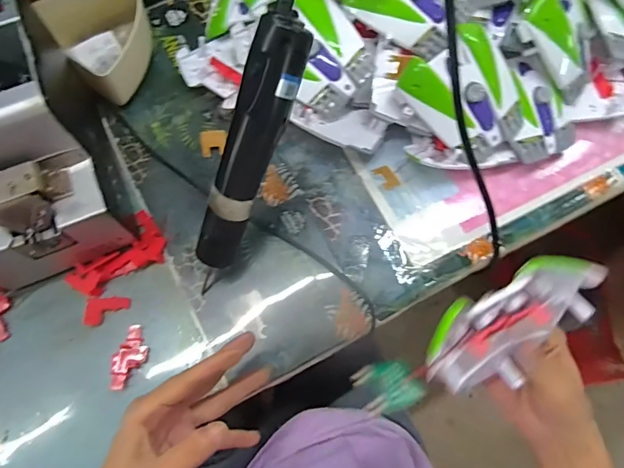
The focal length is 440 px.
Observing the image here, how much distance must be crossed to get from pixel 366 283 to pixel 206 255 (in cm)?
14.8

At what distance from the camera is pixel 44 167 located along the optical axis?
339 millimetres

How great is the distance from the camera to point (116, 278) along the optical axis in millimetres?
400

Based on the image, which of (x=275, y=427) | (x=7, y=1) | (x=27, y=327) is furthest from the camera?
(x=275, y=427)

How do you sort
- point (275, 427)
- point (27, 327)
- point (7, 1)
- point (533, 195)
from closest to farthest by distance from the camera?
point (7, 1)
point (27, 327)
point (533, 195)
point (275, 427)

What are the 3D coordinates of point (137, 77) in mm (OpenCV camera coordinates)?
(-186, -167, 459)

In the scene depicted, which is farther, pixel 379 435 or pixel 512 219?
pixel 379 435

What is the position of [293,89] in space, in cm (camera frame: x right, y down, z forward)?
(-1.3, -9.9, 29.7)

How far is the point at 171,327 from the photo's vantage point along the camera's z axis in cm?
38.9

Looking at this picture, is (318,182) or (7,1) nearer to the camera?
(7,1)

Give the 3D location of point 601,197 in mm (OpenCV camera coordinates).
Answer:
(286, -37, 439)

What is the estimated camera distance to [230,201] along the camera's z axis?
0.333 meters

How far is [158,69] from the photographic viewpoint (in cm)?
48.3

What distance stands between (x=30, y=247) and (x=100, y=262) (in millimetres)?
63

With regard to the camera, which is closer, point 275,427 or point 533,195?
point 533,195

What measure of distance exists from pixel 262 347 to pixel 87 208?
184 mm

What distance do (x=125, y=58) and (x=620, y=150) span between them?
0.506 m

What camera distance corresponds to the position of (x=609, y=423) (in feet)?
3.544

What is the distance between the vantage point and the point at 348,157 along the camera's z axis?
44.7cm

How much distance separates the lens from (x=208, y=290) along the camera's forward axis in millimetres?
401

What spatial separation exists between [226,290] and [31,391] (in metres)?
0.185

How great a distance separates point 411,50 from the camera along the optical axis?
41.7 cm
